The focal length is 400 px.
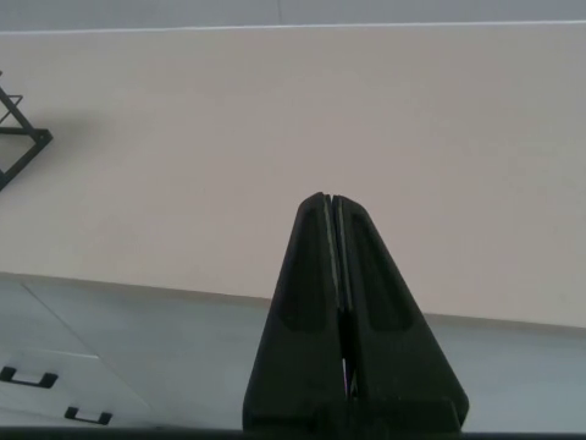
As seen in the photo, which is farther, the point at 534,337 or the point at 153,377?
the point at 153,377

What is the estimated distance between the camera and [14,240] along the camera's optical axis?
438 mm

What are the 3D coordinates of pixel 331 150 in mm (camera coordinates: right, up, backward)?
(48, 86, -495)

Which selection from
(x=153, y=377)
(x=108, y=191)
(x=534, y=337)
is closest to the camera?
(x=534, y=337)

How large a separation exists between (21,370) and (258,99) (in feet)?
2.130

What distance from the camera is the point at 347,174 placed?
46.4 centimetres

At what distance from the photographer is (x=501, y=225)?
0.394m

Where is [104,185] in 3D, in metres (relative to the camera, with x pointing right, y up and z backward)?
(-0.228, 0.042, -0.486)

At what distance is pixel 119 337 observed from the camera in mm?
520

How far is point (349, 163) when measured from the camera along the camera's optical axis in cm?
47.8

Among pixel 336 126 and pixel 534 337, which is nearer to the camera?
pixel 534 337

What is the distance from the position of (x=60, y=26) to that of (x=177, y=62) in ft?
1.128

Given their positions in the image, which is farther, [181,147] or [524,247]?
[181,147]

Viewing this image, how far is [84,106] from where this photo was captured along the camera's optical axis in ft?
2.021

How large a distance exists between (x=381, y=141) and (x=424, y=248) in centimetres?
17.5

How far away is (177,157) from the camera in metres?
0.511

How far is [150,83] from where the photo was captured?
0.651 m

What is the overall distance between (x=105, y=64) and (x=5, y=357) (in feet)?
1.763

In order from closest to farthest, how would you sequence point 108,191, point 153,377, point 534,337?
point 534,337 < point 108,191 < point 153,377

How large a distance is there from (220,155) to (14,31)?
692mm

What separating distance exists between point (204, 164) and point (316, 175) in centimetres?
14.2

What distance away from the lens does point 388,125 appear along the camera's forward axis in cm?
52.3

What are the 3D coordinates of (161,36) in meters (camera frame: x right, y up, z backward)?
(-0.257, 0.360, -0.782)
